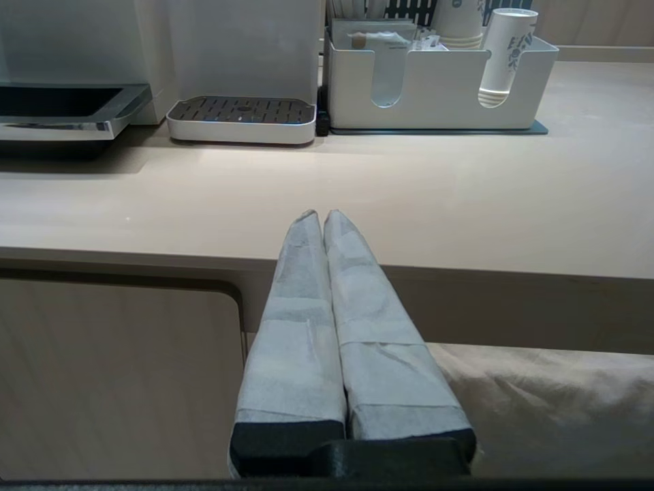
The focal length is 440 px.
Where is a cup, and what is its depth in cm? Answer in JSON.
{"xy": [509, 35], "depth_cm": 52.5}
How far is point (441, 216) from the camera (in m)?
0.42
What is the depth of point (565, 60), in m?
0.87
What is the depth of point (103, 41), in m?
0.52
